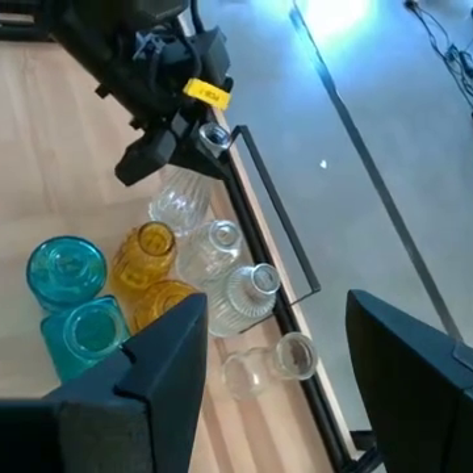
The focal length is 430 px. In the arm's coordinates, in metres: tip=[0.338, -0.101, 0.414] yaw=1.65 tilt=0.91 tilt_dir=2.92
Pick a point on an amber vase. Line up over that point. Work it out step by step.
Amber vase: pixel (143, 260)
Where the gripper would land: (109, 429)
Offset right in the picture ~ -0.002 m
Offset up in the picture ~ 0.136 m
Picture right, in the arm's axes = (cos(yaw), sin(yaw)) = (cos(1.65), sin(1.65)) = (-0.079, 0.997)
Picture up, in the arm's axes = (-sin(yaw), cos(yaw)) = (-0.997, -0.079)
Move = offset right * picture right + offset up * picture up = -0.002 * (-0.079, 0.997) + 0.136 * (-0.997, -0.079) = (-0.135, -0.013) m
New position = tip + move = (0.338, -0.101) + (-0.135, -0.013) = (0.203, -0.114) m
Distance to move = sqrt((-0.135)**2 + (-0.013)**2) = 0.136 m
Lined up already (within 0.02 m)? 0.136 >= 0.02, so no
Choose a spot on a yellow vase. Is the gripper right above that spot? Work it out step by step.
Yellow vase: pixel (167, 293)
Where the gripper would land: (109, 429)
Offset right in the picture ~ 0.024 m
Offset up in the picture ~ 0.108 m
Picture right, in the arm's axes = (cos(yaw), sin(yaw)) = (cos(1.65), sin(1.65)) = (-0.079, 0.997)
Picture up, in the arm's axes = (-sin(yaw), cos(yaw)) = (-0.997, -0.079)
Move = offset right * picture right + offset up * picture up = 0.024 * (-0.079, 0.997) + 0.108 * (-0.997, -0.079) = (-0.110, 0.015) m
New position = tip + move = (0.338, -0.101) + (-0.110, 0.015) = (0.228, -0.086) m
Distance to move = sqrt((-0.110)**2 + 0.015**2) = 0.111 m
Lined up (within 0.02 m)? 0.111 >= 0.02, so no
